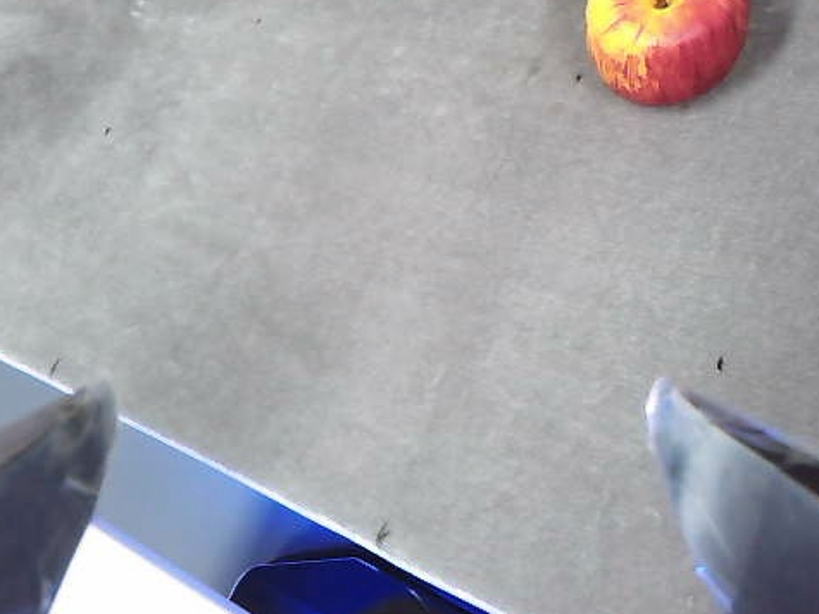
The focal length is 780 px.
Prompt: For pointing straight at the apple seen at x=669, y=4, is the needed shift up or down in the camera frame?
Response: up

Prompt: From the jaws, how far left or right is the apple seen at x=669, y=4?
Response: 4.8 inches right

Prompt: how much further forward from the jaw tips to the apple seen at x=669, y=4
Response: about 9.4 inches

